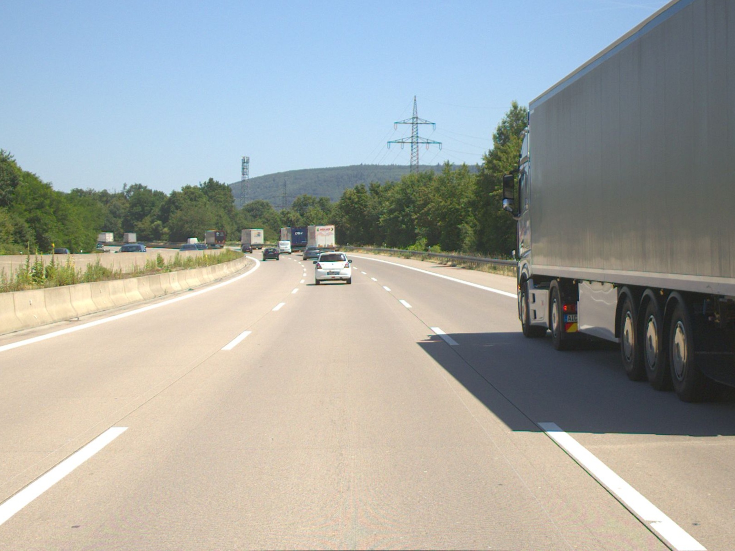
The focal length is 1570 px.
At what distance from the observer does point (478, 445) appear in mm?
12247

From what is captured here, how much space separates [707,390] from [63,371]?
8.87 meters

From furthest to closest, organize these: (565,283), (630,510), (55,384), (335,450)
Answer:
(565,283)
(55,384)
(335,450)
(630,510)

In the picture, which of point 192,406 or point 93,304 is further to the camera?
point 93,304

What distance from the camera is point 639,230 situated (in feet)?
58.9

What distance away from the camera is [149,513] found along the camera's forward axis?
9009 mm

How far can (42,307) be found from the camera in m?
35.8

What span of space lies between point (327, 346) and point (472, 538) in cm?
1668

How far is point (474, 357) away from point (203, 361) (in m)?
3.83

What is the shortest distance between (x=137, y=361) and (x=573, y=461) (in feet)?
39.8

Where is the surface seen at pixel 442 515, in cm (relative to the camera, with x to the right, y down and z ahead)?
(42, 135, 888)

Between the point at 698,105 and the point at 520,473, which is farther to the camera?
the point at 698,105

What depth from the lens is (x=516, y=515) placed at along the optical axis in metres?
8.82

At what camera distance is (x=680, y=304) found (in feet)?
53.4

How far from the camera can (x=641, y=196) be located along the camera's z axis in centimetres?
1775

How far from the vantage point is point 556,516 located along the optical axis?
29.1 feet

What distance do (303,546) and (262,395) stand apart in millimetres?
8508

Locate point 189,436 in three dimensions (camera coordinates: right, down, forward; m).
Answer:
(-1.44, 1.30, 12.79)

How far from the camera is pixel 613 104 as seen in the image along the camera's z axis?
1951 cm

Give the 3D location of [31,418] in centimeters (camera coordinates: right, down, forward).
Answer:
(-309, 131, 1450)

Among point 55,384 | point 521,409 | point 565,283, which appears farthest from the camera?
point 565,283

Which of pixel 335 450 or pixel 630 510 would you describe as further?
pixel 335 450

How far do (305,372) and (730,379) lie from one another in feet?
22.3
